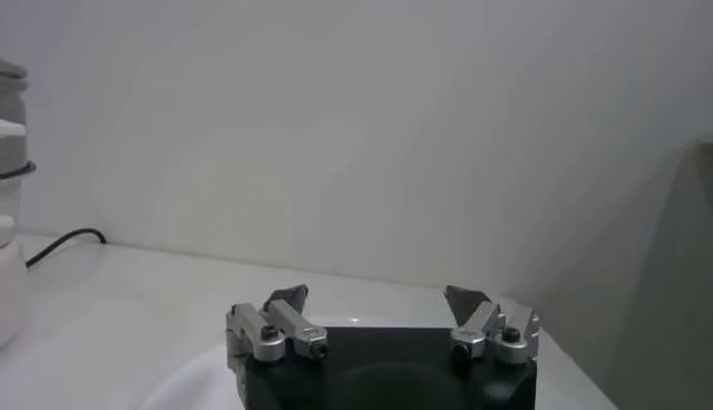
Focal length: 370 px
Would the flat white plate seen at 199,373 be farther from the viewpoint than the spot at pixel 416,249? no
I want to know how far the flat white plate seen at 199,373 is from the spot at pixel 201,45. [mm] 453 millimetres
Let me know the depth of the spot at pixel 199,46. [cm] 52.3 centimetres
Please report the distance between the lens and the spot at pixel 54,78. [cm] 53.7 centimetres
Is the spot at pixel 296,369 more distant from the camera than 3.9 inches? yes
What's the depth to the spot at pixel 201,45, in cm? 52.3 centimetres
